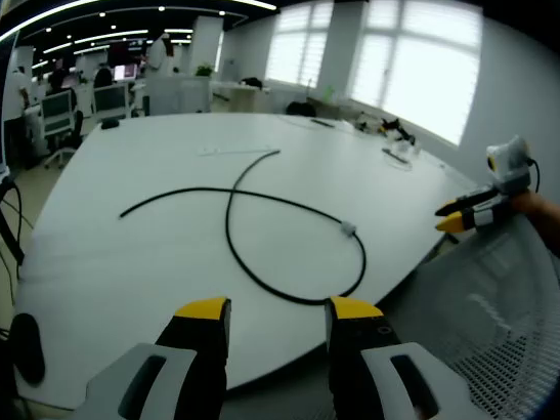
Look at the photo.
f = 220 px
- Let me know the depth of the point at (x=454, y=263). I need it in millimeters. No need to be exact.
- 273mm
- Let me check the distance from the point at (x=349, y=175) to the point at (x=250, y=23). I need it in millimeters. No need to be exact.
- 5533mm
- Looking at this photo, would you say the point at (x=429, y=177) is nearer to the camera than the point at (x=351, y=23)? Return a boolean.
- true
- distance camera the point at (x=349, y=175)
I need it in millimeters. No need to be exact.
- 676mm
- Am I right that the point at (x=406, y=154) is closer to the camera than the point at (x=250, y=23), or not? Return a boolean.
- true
